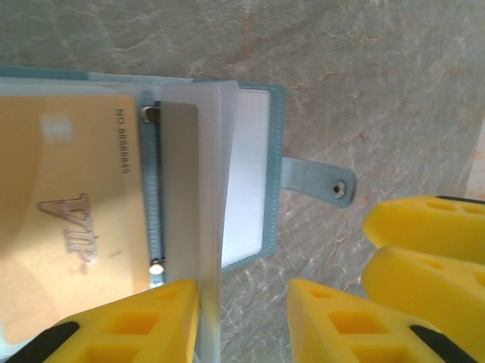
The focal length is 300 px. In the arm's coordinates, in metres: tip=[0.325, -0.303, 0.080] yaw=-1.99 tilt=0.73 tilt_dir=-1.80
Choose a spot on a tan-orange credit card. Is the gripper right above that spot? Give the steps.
Tan-orange credit card: at (74, 246)
Where the gripper would land: (196, 257)
Gap right in the picture ≈ -0.036 m
Gap up in the picture ≈ 0.006 m
Picture right, in the arm's axes = (cos(yaw), sin(yaw)) = (cos(-1.99), sin(-1.99)) = (-0.407, -0.913)
Picture up, in the arm's axes = (-sin(yaw), cos(yaw)) = (0.913, -0.407)
Move = gap right · picture right + gap up · picture up = -0.036 · (-0.407, -0.913) + 0.006 · (0.913, -0.407) = (0.020, 0.030) m
Target = tip + move = (0.325, -0.303) + (0.020, 0.030) = (0.345, -0.273) m
Length of the move = √(0.020² + 0.030²) = 0.036 m
Lined up (within 0.02 m)? 0.036 ≥ 0.02, so no
